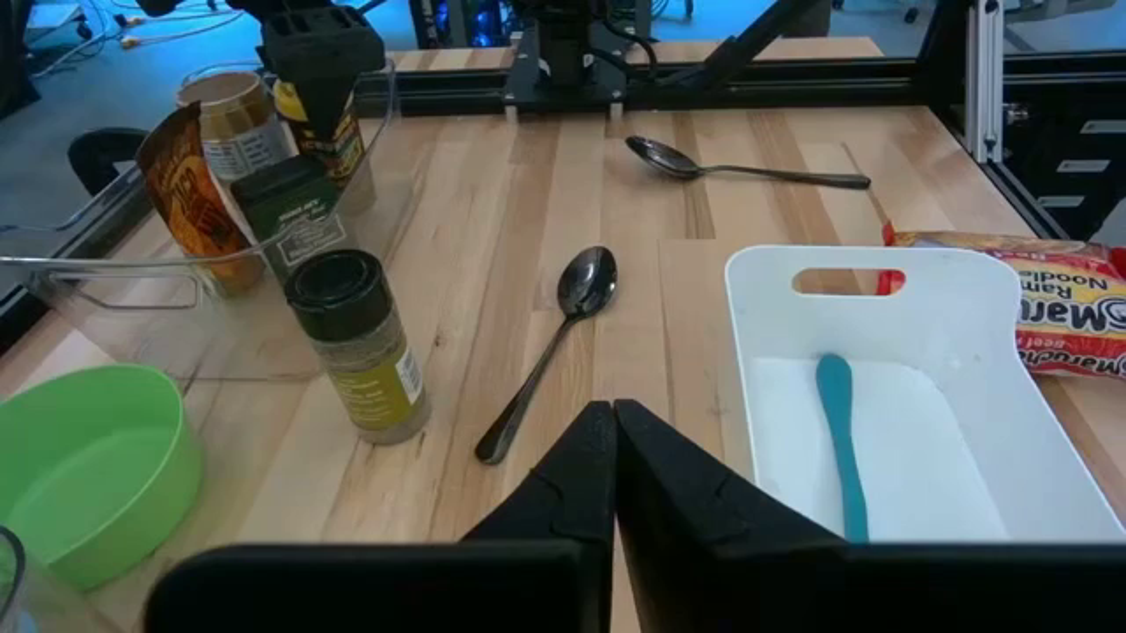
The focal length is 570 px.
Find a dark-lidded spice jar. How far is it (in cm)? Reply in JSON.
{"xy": [338, 291], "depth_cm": 25.3}
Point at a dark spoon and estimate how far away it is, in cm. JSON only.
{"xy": [588, 282], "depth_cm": 37.8}
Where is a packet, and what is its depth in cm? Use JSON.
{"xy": [1074, 280], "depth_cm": 30.8}
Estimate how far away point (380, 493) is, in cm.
29.7
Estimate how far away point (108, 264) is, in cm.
27.5
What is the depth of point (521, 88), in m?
0.58
